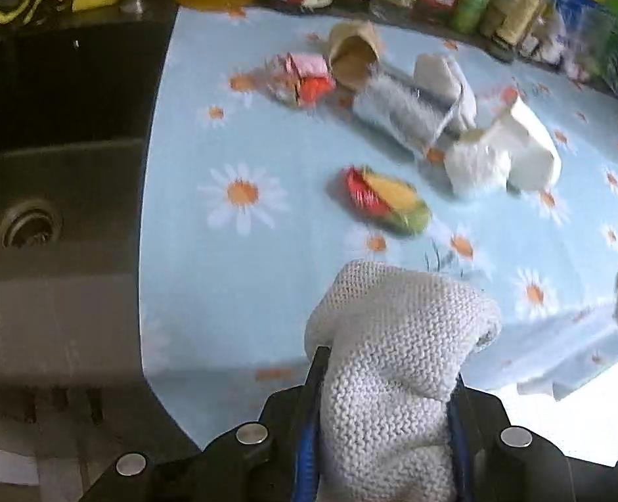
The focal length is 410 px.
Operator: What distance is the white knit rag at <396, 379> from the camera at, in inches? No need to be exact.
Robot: approximately 4in
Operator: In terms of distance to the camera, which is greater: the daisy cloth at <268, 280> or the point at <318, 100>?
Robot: the point at <318, 100>
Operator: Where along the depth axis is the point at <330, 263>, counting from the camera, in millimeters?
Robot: approximately 273mm
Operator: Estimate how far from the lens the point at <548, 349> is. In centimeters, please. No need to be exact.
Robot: approximately 43cm
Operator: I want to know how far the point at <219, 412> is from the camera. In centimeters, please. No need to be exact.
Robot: approximately 27cm
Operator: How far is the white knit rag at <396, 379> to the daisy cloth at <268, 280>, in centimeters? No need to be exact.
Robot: approximately 17cm
